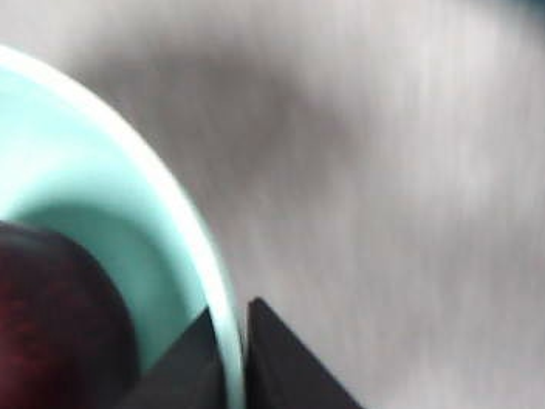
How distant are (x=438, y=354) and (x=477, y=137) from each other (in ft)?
0.170

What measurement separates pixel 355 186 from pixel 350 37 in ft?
0.121

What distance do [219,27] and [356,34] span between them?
35 mm

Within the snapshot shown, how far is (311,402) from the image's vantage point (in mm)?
88

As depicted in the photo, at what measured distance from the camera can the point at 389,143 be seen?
0.171 m

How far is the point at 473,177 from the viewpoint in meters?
0.168

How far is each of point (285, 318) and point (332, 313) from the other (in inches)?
0.45

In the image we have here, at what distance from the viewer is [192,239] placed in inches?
3.88

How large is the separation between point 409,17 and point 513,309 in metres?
0.073

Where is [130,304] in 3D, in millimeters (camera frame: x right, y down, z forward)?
(-31, 22, 152)

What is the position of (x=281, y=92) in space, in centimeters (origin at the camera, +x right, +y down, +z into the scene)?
(0.2, -2.8, 17.5)

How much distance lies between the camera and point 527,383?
0.166 m

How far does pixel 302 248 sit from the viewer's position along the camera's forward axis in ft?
0.572

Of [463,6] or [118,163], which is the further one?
[463,6]

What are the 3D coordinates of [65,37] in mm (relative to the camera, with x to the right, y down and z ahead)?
(-56, -45, 185)

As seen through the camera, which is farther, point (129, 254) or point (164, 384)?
point (129, 254)

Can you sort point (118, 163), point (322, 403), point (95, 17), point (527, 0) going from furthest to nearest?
point (95, 17) → point (527, 0) → point (118, 163) → point (322, 403)

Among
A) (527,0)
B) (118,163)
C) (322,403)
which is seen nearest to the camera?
(322,403)

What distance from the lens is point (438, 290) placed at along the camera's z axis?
169 mm

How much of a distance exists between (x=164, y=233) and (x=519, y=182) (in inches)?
3.29

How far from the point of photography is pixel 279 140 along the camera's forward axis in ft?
0.575

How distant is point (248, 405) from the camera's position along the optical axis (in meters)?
0.109

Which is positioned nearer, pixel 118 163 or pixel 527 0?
pixel 118 163
